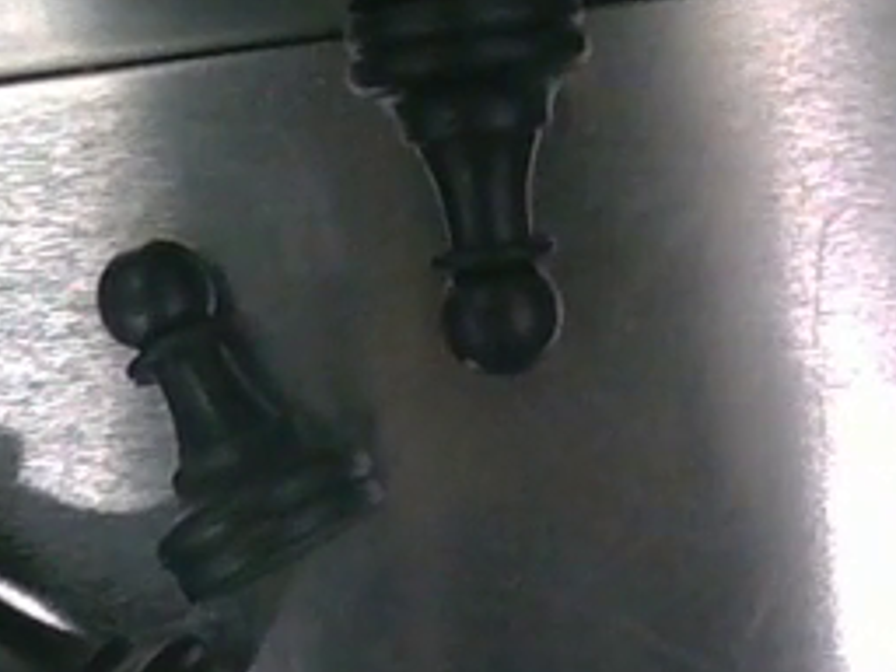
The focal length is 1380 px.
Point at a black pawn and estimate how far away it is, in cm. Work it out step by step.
Pixel: (264, 488)
Endpoints: (103, 279), (298, 557)
Apparent size = √((298 - 103)² + (557 - 279)²) = 340 px
Real size ≈ 2.4 cm
Distance = focal length · real size / apparent size = 1380 · 2.4 / 340 = 9.7 cm
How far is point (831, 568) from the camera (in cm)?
10.3
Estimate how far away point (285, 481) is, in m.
0.09
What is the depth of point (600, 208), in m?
0.10
